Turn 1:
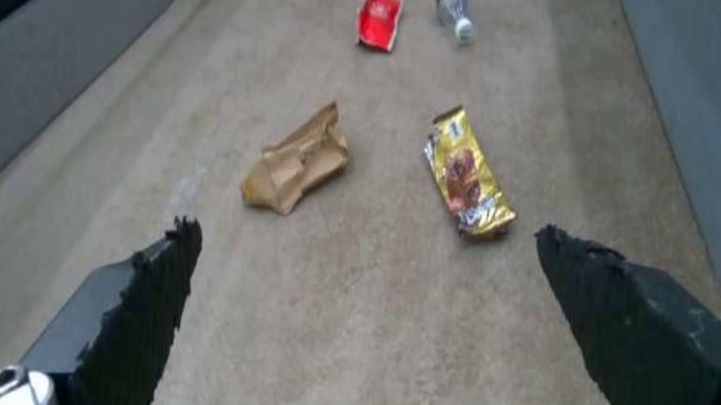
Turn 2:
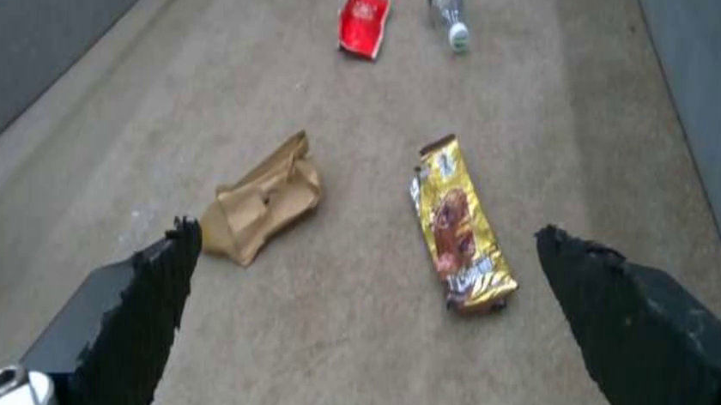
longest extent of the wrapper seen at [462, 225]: 20.1 centimeters
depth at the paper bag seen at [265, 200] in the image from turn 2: 54.8 centimeters
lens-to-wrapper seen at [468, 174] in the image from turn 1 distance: 59.3 centimeters
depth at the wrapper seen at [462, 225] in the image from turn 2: 49.3 centimeters
